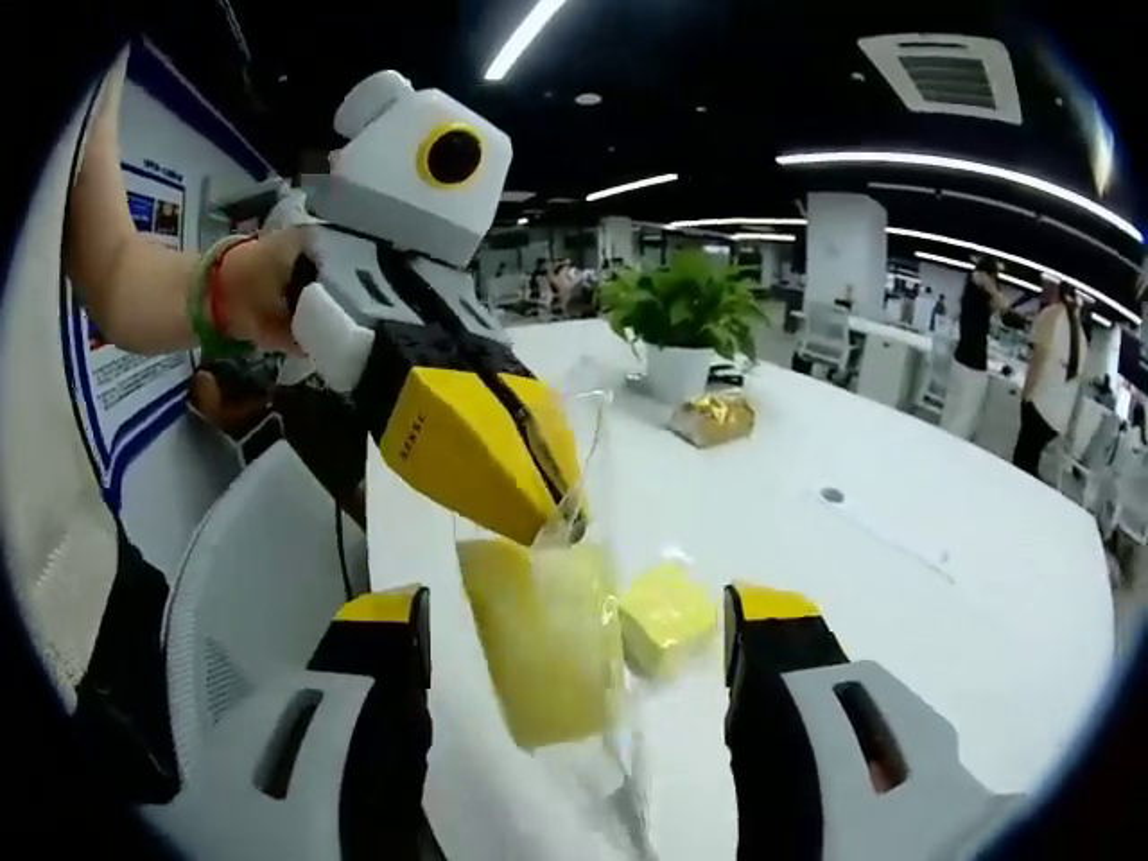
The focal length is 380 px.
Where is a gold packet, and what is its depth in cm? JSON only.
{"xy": [714, 420], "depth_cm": 61.8}
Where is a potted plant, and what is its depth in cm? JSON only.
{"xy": [691, 309], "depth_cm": 70.8}
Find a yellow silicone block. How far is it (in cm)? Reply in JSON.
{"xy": [668, 610], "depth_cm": 27.8}
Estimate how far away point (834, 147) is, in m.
2.403
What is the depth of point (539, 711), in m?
0.080
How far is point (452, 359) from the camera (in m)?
0.093
